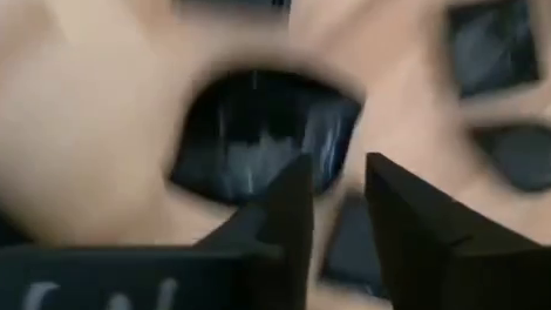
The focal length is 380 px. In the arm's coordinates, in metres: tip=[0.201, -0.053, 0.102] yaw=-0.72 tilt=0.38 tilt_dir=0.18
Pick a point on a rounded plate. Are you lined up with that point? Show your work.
Rounded plate: pixel (260, 132)
Spot straight below the gripper: (284, 133)
Gap right in the picture: about -0.013 m
Gap up in the picture: about 0.001 m
Picture right, in the arm's axes = (cos(yaw), sin(yaw)) = (cos(-0.72), sin(-0.72)) = (0.752, -0.659)
Picture up, in the arm's axes = (-sin(yaw), cos(yaw)) = (0.659, 0.752)
Move = gap right * picture right + gap up * picture up = -0.013 * (0.752, -0.659) + 0.001 * (0.659, 0.752) = (-0.009, 0.009) m
New position = tip + move = (0.201, -0.053) + (-0.009, 0.009) = (0.192, -0.044) m
Distance to move = sqrt((-0.009)^2 + 0.009^2) = 0.013 m
Lined up (within 0.02 m)? 0.013 < 0.02, so yes
